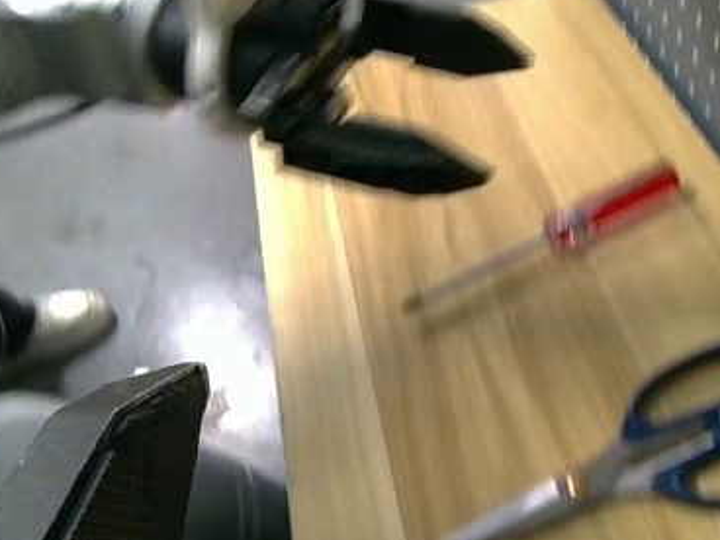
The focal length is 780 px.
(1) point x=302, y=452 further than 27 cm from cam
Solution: yes
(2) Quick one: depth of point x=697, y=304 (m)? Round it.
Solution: It's about 0.39 m away.
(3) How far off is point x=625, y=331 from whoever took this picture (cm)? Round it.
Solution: About 39 cm from the camera.
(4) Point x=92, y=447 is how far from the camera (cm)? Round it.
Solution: Point x=92, y=447 sits about 7 cm away.
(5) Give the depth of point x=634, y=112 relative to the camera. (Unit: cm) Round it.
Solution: Depth: 50 cm.
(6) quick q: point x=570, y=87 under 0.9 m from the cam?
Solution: yes
